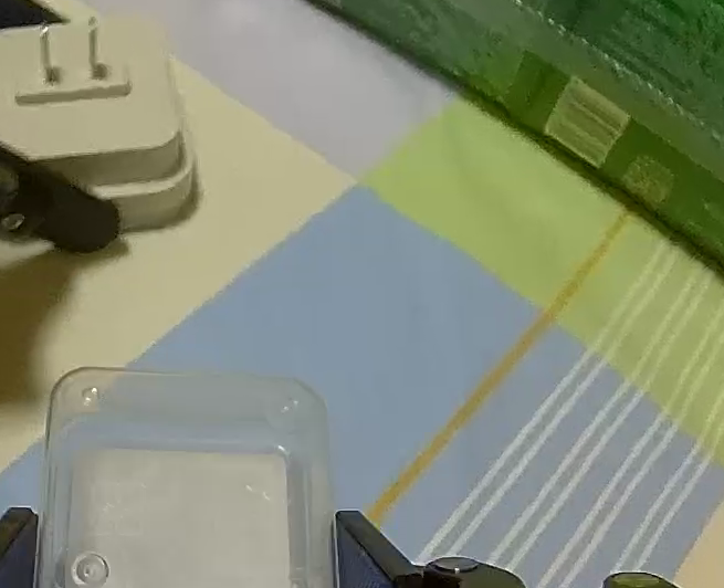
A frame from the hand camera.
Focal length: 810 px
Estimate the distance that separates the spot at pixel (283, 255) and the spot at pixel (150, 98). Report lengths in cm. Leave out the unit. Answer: 4.9
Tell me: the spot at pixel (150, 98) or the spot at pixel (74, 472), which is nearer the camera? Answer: spot at pixel (74, 472)
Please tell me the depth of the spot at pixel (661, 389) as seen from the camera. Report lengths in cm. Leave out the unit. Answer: 20.3
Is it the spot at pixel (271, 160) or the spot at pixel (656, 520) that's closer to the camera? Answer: spot at pixel (656, 520)
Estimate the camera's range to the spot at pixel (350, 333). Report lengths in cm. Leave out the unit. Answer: 18.9
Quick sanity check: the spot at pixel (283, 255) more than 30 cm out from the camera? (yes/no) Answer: No.
